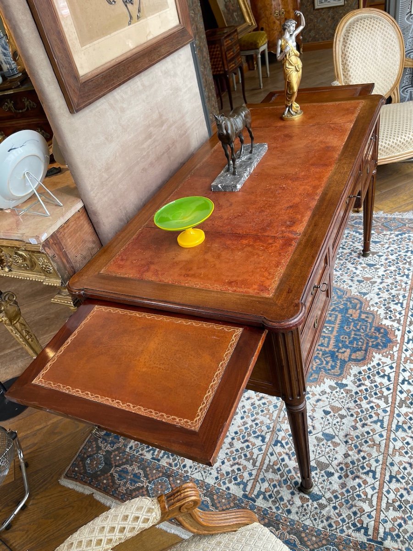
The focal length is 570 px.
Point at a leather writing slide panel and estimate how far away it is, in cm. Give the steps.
Position in the image: (144, 373)
Edge pixels: (27, 371), (248, 377)
Apparent size = √((248 − 27)² + (377 − 371)²) = 221 px
True size ≈ 59.7 cm
Depth = focal length × true size ÷ apparent size = 570 × 59.7 ÷ 221 = 154.0 cm
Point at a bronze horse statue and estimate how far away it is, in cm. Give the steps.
Position in the image: (234, 132)
Edge pixels: (228, 171), (237, 107)
Apparent size = √((237 − 228)² + (171 − 107)²) = 65 px
True size ≈ 22.8 cm
Depth = focal length × true size ÷ apparent size = 570 × 22.8 ÷ 65 = 199.9 cm
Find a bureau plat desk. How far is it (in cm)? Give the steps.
Position in the image: (216, 291)
Edge pixels: (95, 423), (382, 98)
Apparent size = √((382 − 95)² + (423 − 98)²) = 434 px
True size ≈ 129.5 cm
Depth = focal length × true size ÷ apparent size = 570 × 129.5 ÷ 434 = 170.1 cm
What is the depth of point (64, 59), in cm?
174.5
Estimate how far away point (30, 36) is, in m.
1.659
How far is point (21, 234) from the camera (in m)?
1.885
